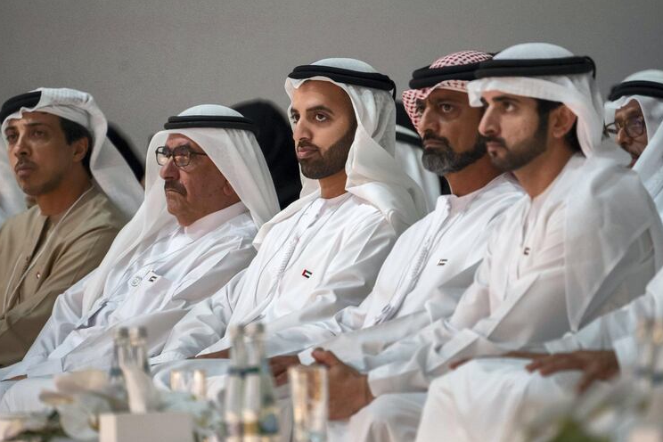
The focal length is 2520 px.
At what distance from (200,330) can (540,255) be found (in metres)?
3.10

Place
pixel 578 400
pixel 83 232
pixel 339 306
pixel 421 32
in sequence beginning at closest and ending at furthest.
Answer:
pixel 578 400, pixel 339 306, pixel 83 232, pixel 421 32

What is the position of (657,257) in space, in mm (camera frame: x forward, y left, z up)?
(7669, -993, -110)

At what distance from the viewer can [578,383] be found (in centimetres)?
654

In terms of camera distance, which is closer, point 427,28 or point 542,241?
point 542,241

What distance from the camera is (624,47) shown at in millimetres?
13473

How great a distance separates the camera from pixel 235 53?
53.6 feet

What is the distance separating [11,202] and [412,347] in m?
6.98

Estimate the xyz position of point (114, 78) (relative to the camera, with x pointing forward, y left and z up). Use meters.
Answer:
(16.96, 1.46, 0.96)

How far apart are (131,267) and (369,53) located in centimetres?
367

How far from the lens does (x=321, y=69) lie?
10488 mm

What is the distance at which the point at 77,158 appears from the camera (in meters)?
13.2

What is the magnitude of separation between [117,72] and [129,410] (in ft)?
35.3

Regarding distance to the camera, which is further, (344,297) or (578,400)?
(344,297)

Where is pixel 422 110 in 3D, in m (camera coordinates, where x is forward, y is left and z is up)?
(9.49, -0.34, 0.42)

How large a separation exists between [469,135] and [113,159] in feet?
14.4

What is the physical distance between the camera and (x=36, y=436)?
6.47m

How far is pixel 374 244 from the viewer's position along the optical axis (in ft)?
32.3

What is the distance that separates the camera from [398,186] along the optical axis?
10305 mm

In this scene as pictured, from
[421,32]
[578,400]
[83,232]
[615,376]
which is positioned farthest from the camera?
[421,32]

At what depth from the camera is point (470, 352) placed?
7.67 m

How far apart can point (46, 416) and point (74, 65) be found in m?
10.7

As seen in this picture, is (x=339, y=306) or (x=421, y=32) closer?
(x=339, y=306)
